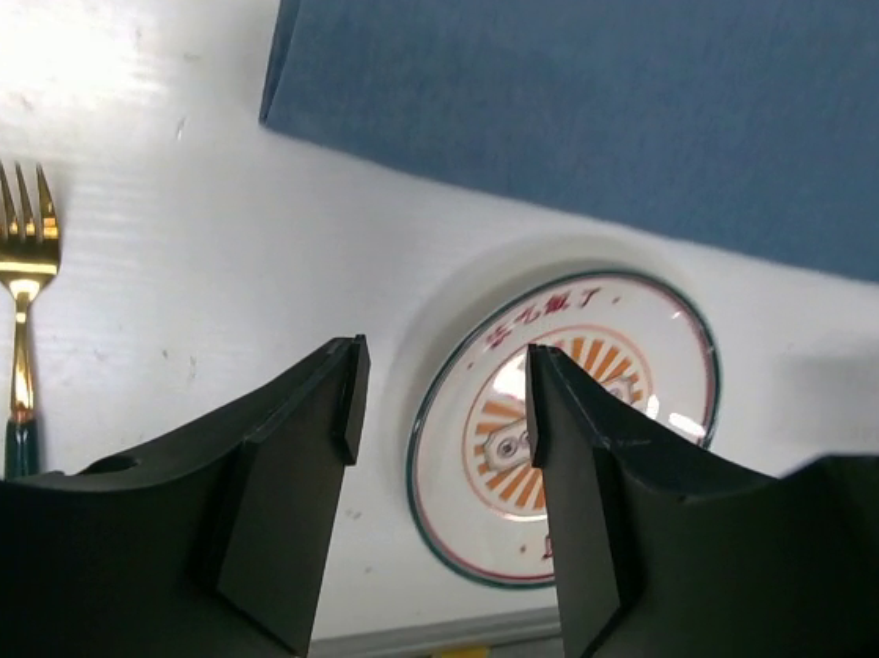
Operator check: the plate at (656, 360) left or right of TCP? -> Hmm, right.
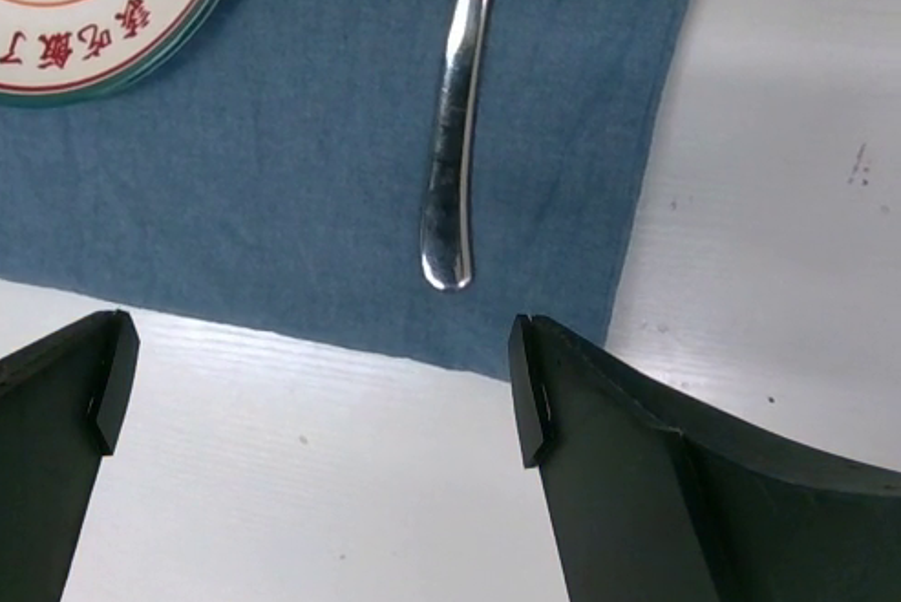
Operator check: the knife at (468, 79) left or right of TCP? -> Hmm, right.
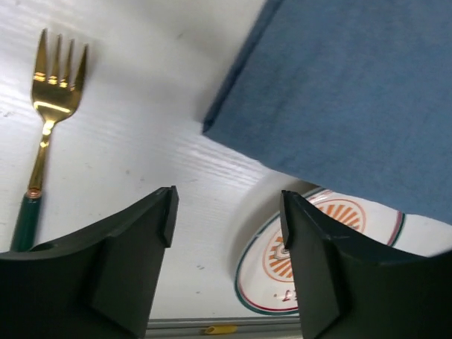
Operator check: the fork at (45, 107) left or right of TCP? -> Hmm, left.
